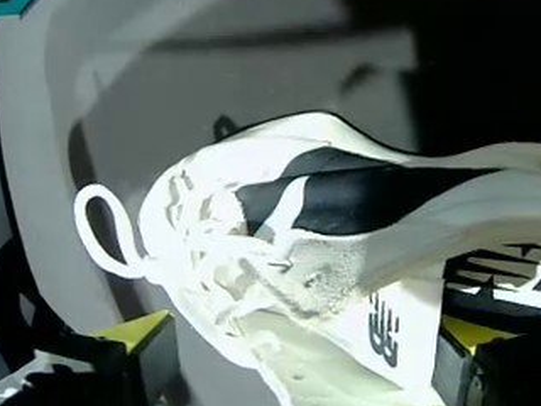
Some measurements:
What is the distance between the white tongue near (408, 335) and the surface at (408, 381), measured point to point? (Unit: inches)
About 0.7 in.
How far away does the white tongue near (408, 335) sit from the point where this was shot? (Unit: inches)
It's roughly 3.4 in from the lens.
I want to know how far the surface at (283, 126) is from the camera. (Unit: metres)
I'd say 0.192 m.
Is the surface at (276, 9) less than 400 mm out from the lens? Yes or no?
yes
